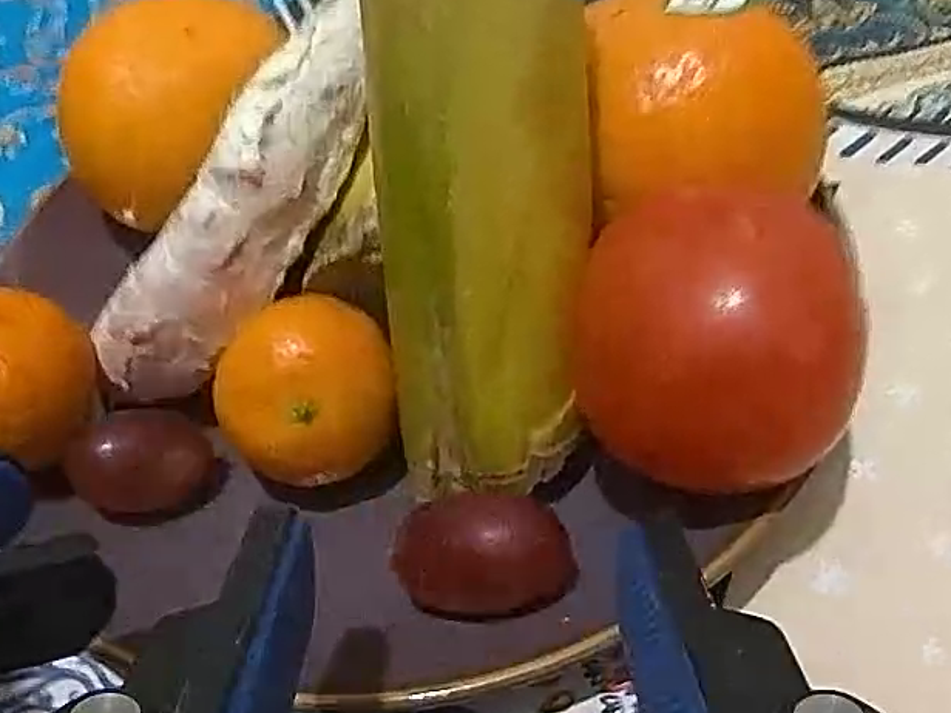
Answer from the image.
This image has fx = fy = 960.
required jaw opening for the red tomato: 4.5cm
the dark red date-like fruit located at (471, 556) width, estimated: 2.0cm
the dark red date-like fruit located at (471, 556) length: 2.9cm
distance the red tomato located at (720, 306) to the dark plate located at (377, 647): 7.6cm
